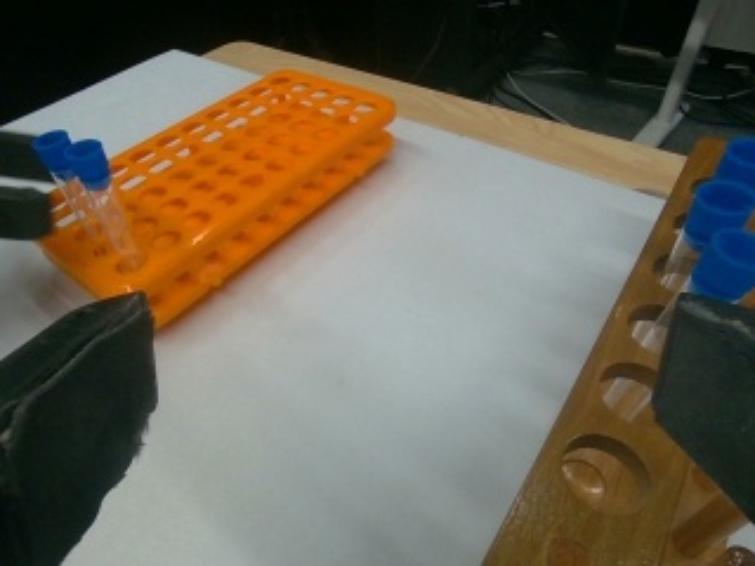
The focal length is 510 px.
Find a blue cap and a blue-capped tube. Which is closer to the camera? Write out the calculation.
Blue cap: at (739, 258), depth ≈ 14.0 cm
Blue-capped tube: at (86, 156), depth ≈ 22.4 cm
Compare the depths: 14.0 < 22.4
Answer: blue cap
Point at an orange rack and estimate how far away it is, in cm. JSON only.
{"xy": [241, 170], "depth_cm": 33.4}
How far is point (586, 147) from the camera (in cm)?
43.6
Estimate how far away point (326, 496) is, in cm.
22.6
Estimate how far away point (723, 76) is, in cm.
169.4
